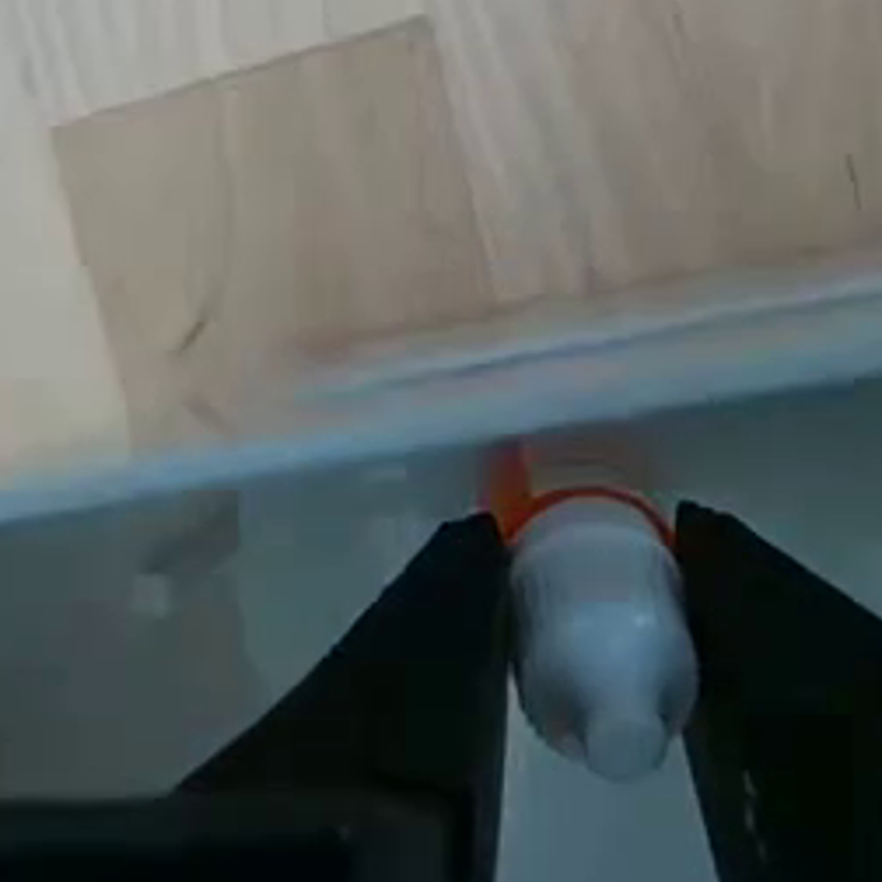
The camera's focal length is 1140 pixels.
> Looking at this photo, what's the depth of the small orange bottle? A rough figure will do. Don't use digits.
eight centimetres
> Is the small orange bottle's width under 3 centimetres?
yep
